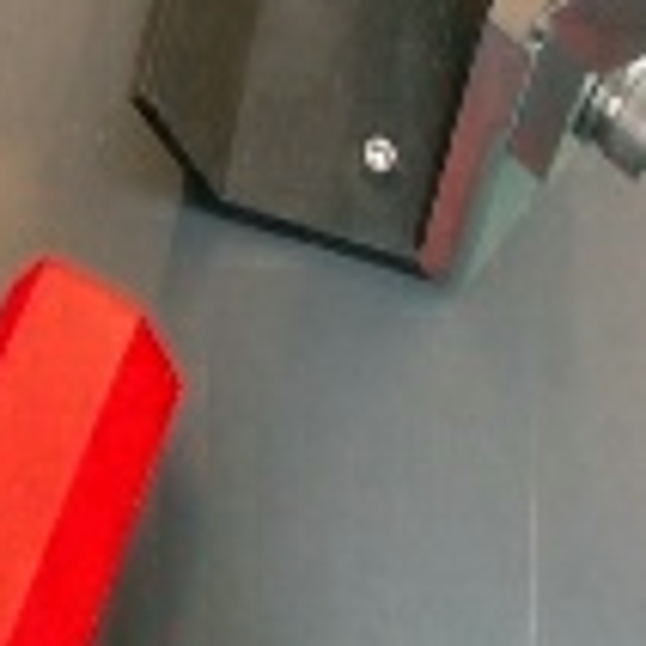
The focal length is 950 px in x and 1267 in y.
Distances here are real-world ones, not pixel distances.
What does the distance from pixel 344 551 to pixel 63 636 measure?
3.22 inches

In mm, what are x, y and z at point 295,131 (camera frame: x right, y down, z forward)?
(-9, -46, 302)

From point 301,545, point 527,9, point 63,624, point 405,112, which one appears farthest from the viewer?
point 405,112

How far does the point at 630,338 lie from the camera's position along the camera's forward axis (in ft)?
1.001

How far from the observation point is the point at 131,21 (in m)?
0.315

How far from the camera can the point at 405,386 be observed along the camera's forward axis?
28.5 centimetres

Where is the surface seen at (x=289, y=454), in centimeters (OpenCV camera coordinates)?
(-1.0, 2.7, 27.1)

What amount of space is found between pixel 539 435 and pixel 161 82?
13.2 centimetres

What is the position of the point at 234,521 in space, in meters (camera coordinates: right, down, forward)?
(-0.024, 0.040, 0.261)

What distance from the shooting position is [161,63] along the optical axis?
0.267 meters

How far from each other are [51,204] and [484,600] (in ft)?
0.492

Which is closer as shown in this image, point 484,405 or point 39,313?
point 39,313

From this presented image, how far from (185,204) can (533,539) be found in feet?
0.403

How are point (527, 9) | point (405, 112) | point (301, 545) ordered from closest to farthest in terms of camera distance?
point (527, 9), point (301, 545), point (405, 112)

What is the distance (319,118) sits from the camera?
0.306 m

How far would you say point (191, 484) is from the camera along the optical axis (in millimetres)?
262

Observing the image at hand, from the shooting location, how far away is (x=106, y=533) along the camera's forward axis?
0.223m

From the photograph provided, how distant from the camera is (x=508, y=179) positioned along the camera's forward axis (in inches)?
5.04

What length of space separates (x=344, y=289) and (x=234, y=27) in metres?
0.073

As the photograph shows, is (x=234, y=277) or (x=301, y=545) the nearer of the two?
(x=301, y=545)

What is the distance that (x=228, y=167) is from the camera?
11.52 inches

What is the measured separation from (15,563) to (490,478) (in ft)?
0.448

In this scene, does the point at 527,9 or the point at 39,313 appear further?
the point at 39,313
